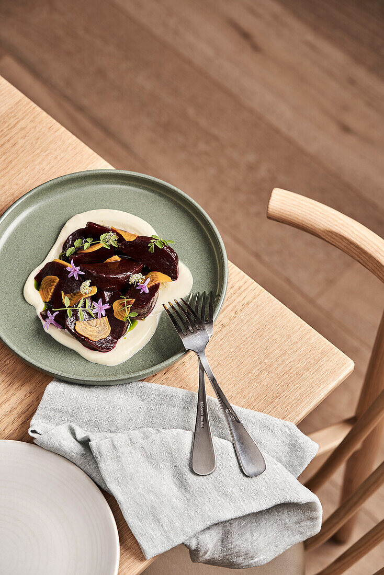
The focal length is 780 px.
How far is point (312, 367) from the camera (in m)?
0.85
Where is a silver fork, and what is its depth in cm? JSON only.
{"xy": [234, 424], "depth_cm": 79.1}
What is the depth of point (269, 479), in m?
0.77
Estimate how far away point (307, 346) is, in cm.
85.8
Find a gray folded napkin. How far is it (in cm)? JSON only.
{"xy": [165, 477], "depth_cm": 76.4}
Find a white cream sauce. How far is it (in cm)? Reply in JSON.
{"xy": [142, 325], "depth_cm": 83.4}
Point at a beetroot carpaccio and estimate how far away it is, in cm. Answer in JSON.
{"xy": [103, 283], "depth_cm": 80.9}
